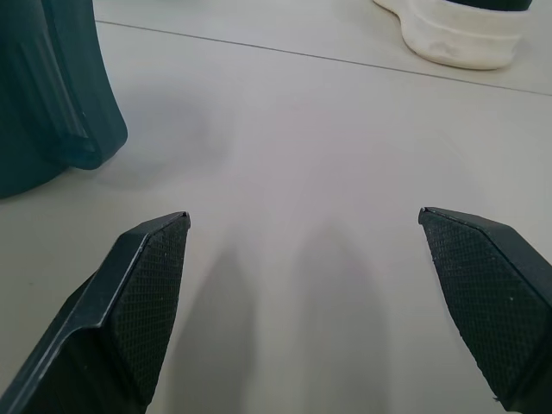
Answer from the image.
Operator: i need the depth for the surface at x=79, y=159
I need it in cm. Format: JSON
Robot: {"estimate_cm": 13.3}
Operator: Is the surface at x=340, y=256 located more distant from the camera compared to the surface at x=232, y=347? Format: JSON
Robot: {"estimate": true}
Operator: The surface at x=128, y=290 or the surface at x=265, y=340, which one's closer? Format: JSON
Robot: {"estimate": "surface at x=128, y=290"}
